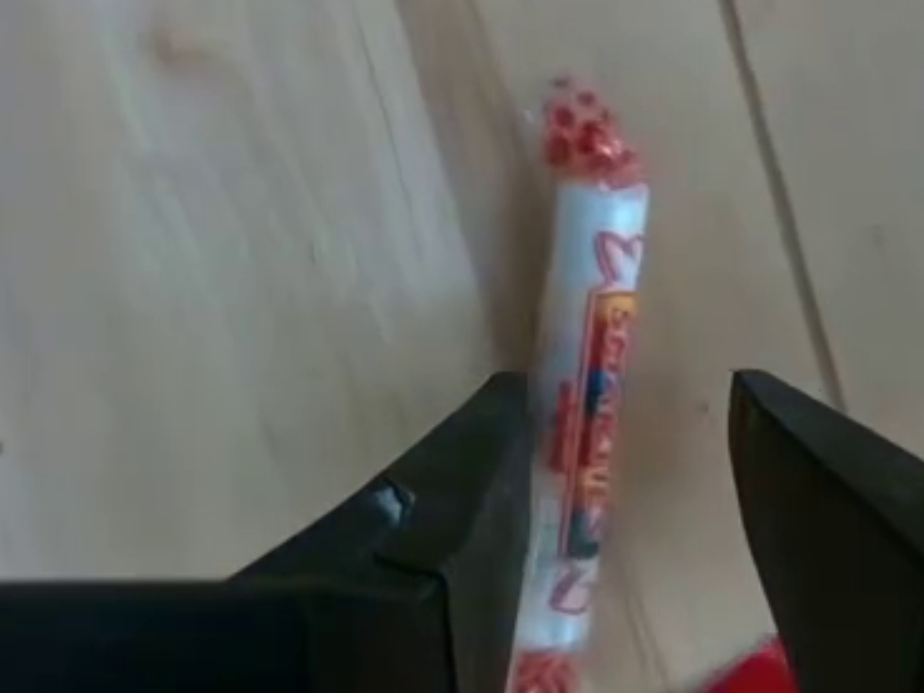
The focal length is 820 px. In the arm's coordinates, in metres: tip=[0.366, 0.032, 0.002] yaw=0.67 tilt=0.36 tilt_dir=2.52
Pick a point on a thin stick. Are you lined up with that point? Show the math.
Thin stick: at (591, 372)
Going straight down, the gripper lands at: (652, 406)
Offset right in the image ≈ -0.008 m
Offset up in the image ≈ 0.006 m
Image right, in the arm's axes = (cos(yaw), sin(yaw)) = (cos(0.67), sin(0.67)) = (0.784, 0.621)
Image up, in the arm's axes = (-sin(yaw), cos(yaw)) = (-0.621, 0.784)
Move = offset right * image right + offset up * image up = -0.008 * (0.784, 0.621) + 0.006 * (-0.621, 0.784) = (-0.010, 0.000) m
New position = tip + move = (0.366, 0.032) + (-0.010, 0.000) = (0.356, 0.032) m
Distance to move = sqrt((-0.010)^2 + 0.000^2) = 0.010 m
Lined up (within 0.02 m)? 0.010 < 0.02, so yes
